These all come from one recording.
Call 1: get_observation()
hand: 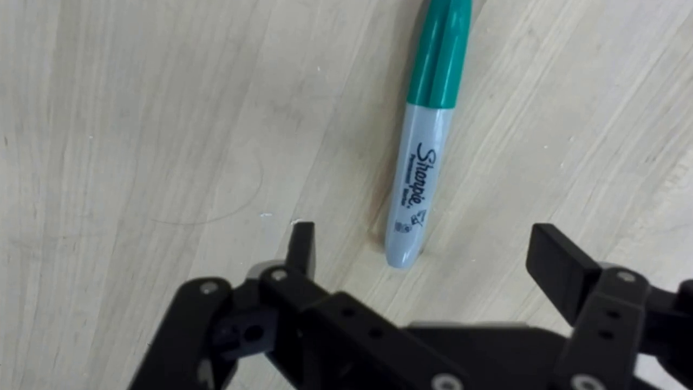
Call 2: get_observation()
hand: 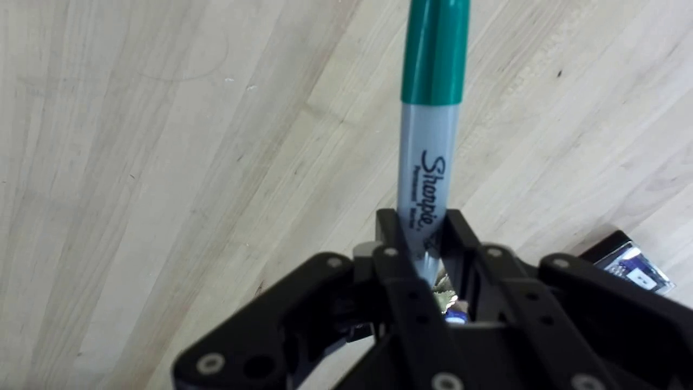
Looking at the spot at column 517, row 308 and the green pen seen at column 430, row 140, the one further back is the green pen seen at column 430, row 140.
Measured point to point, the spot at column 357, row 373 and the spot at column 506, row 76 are 27.1 cm apart.
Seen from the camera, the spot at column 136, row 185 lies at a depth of 33.0 cm.
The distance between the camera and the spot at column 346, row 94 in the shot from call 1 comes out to 18.6 cm.
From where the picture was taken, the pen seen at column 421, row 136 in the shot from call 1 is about 17.7 cm away.
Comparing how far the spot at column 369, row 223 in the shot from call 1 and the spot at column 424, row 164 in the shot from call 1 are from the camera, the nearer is the spot at column 424, row 164 in the shot from call 1.
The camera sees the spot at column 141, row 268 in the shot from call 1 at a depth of 22.5 cm.
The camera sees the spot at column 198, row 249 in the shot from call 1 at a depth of 21.9 cm.
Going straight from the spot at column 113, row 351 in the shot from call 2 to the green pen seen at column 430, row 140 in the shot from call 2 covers 48.2 cm.
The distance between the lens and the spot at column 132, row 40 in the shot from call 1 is 17.9 cm.
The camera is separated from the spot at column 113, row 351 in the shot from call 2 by 46.0 cm.
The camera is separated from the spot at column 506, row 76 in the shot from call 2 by 29.4 cm.
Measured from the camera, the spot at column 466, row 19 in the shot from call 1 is 15.9 cm away.
